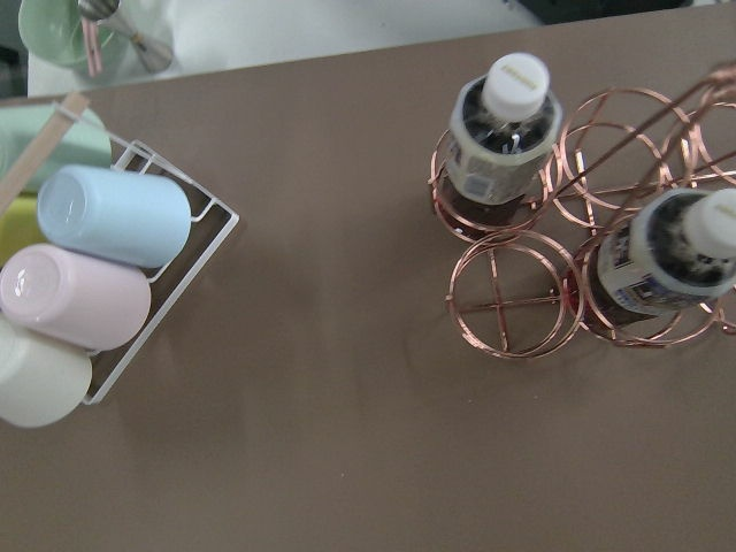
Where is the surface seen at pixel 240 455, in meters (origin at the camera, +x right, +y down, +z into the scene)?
(-0.122, 0.169, 0.512)

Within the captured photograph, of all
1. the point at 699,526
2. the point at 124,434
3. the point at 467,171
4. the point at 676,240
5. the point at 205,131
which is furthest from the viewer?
the point at 205,131

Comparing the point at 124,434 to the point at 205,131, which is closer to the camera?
the point at 124,434

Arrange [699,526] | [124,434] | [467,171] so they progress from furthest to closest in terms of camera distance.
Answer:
[124,434] → [699,526] → [467,171]

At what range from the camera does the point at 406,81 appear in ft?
1.810

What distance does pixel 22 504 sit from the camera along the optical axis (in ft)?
1.758

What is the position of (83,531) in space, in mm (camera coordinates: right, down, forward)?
(-280, 248, 522)

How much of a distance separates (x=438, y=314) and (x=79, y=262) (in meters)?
0.303

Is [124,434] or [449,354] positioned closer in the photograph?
[449,354]

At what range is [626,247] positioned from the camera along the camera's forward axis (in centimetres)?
33.8

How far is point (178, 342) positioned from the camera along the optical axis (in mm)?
540

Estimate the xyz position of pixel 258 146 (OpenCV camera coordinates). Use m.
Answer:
(-0.116, -0.139, 0.562)

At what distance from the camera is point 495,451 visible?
481 mm

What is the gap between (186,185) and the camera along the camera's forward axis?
566 millimetres

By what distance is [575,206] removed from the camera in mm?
507

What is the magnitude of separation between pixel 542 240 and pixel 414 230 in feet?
0.397

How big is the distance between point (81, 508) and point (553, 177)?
56.5 cm

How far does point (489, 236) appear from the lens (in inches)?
19.12

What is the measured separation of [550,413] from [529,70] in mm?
304

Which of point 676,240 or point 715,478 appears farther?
point 715,478

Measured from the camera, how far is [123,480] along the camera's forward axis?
1.722ft

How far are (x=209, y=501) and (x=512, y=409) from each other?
0.298 metres

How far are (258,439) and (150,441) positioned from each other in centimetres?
11.1
